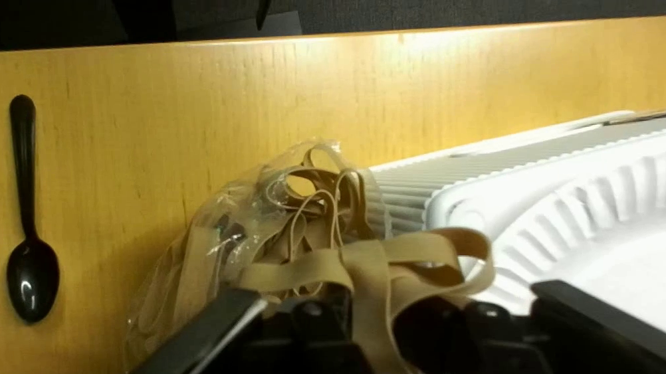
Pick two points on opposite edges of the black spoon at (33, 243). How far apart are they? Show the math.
Physical size ≈ 15.8 cm
Edges: (33, 102), (33, 323)
Size in the image = 323 - 102 = 221 px
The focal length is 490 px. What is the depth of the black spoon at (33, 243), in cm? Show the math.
Depth = focal length * physical size / size in the image = 490 * 15.8 / 221 = 35.0 cm
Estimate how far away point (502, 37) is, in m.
0.395
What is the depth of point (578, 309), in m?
0.120
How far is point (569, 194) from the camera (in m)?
0.210
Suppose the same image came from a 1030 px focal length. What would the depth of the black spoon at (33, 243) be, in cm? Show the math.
Depth = focal length * physical size / size in the image = 1030 * 15.8 / 221 = 73.6 cm
